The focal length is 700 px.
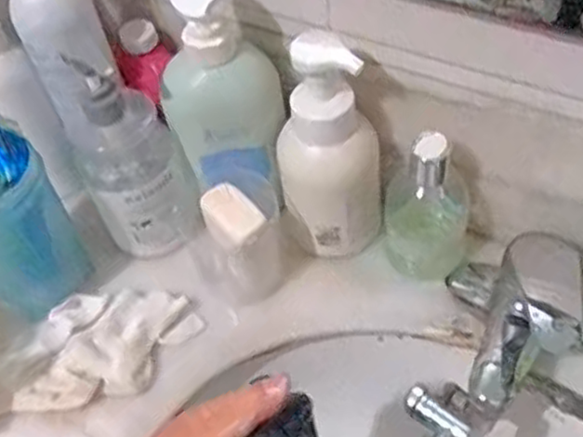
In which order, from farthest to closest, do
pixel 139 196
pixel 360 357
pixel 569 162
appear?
pixel 360 357, pixel 139 196, pixel 569 162

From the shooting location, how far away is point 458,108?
19.73 inches

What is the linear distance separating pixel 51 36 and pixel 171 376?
10.67 inches

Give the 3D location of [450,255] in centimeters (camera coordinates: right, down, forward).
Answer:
(13.0, 3.0, 56.5)

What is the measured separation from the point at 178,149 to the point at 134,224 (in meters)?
0.075

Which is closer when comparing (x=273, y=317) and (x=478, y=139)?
(x=478, y=139)

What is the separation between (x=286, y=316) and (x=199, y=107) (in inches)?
7.13

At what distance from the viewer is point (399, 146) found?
0.550 m

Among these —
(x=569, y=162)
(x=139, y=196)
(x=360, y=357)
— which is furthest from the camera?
(x=360, y=357)

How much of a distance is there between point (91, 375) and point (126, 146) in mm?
173

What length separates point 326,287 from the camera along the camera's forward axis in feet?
1.893

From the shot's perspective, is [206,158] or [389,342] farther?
[389,342]

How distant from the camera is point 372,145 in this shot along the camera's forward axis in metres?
0.520

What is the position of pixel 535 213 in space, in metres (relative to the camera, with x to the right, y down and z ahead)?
(0.189, -0.004, 0.533)

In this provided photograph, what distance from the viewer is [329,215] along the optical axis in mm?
547

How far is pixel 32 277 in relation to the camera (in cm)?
59.5

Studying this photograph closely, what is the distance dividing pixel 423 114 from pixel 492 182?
0.077 meters

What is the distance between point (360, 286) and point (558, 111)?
212 millimetres

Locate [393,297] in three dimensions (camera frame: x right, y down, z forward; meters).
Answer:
(0.084, 0.065, 0.574)

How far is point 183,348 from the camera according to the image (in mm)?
559

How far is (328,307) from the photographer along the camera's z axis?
1.887ft

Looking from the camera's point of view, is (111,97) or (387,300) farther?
(387,300)

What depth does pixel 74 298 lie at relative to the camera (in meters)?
0.577
